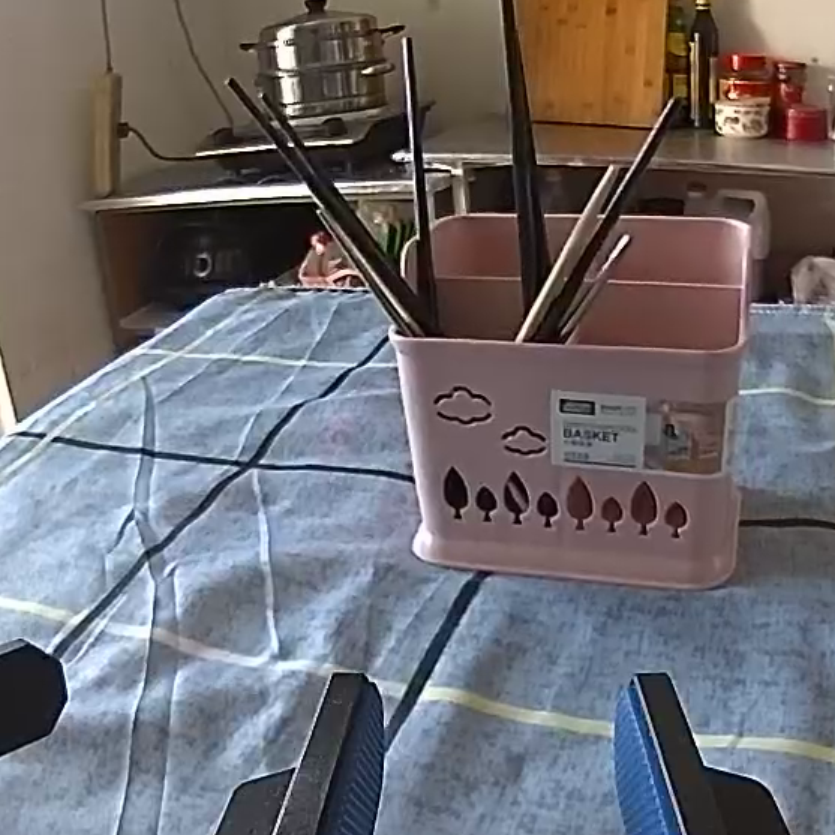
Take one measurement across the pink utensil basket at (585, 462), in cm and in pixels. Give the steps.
Actual size ~ 14.1 cm
Edge pixels: (402, 392), (734, 404)
Size in the image = sqrt((734 - 402)**2 + (404 - 392)**2) = 332 px
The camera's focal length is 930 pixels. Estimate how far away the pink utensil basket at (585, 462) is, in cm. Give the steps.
Distance from the camera = focal length * actual size / size in the image = 930 * 14.1 / 332 = 39.5 cm
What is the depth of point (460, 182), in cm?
141.7
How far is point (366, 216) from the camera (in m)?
1.560
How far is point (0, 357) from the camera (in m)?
1.493
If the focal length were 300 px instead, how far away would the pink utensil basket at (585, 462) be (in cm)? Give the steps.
Distance from the camera = focal length * actual size / size in the image = 300 * 14.1 / 332 = 12.7 cm
